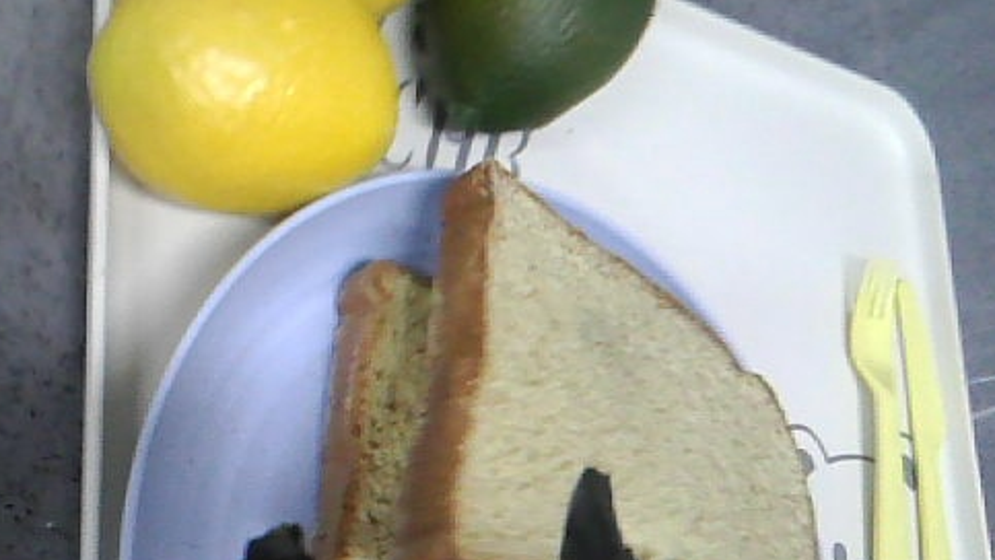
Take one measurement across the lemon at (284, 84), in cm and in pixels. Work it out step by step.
True size: about 7.1 cm
Endpoints: (89, 84), (396, 84)
Size in pixels = 396 - 89 = 307 px
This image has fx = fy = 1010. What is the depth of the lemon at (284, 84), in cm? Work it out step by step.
Distance = focal length * true size / size in pixels = 1010 * 7.1 / 307 = 23.4 cm
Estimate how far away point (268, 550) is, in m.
0.109
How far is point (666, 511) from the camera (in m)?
0.252
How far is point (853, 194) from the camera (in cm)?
45.2
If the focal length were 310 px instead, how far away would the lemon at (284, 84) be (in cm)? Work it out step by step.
Distance = focal length * true size / size in pixels = 310 * 7.1 / 307 = 7.2 cm
